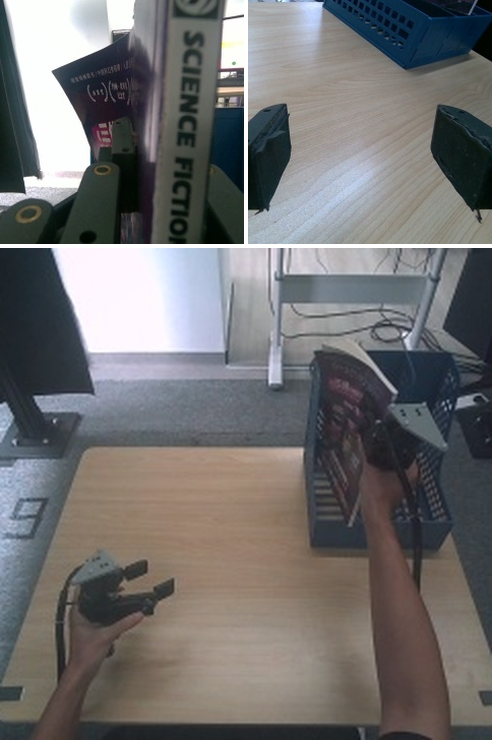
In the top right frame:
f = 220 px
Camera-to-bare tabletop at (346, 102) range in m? 0.275 m.
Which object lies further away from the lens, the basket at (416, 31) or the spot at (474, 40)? The spot at (474, 40).
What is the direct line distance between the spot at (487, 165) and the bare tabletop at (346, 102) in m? About 0.215 m.
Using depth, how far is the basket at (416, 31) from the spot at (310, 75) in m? Straight line: 0.181 m.
